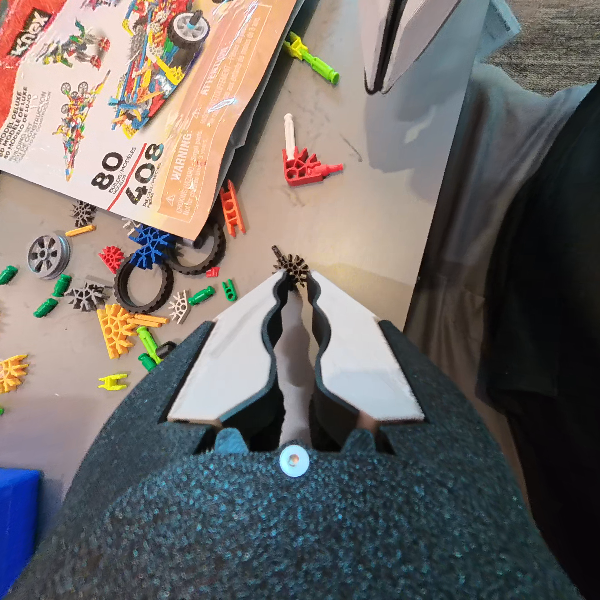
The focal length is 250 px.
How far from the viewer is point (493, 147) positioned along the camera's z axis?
0.239 meters

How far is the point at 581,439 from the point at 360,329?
0.147 meters

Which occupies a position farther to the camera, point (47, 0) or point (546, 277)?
point (47, 0)

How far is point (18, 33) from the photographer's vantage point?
9.27 inches

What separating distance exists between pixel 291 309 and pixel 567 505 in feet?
0.668

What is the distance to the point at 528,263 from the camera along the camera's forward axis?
0.169 m

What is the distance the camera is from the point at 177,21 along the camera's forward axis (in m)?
0.196

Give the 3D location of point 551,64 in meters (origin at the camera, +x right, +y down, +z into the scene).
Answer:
(0.809, -0.757, 0.809)

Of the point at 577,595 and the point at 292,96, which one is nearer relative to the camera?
the point at 577,595

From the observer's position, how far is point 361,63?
16.5 centimetres

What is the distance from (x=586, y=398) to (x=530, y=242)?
10.1 cm

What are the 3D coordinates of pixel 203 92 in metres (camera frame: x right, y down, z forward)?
(-0.063, -0.136, 0.165)

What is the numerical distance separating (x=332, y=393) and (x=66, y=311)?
0.746 feet

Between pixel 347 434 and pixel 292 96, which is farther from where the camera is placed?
pixel 292 96

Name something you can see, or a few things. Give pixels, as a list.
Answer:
- dark spiky connector [292,266]

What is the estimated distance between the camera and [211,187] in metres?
0.159

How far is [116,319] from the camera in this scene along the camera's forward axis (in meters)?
0.176

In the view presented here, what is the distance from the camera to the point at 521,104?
24.4 centimetres
